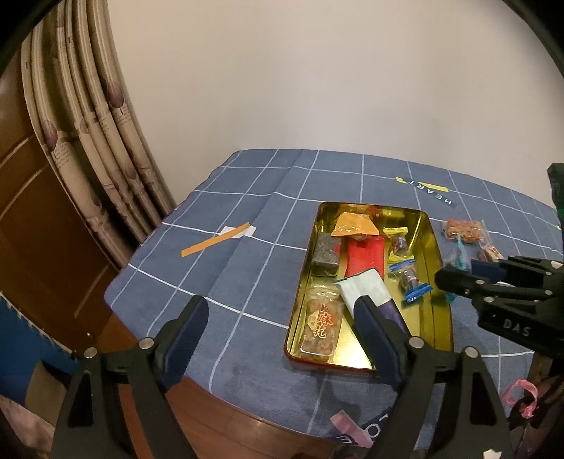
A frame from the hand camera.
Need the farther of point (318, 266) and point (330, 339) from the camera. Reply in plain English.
In terms of distance to the camera, between point (318, 266) and point (330, 339) the larger belongs to point (318, 266).
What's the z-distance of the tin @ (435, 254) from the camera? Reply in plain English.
From where the picture was taken, the tin @ (435, 254) is about 236 mm away.
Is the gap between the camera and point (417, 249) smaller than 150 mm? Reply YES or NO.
NO
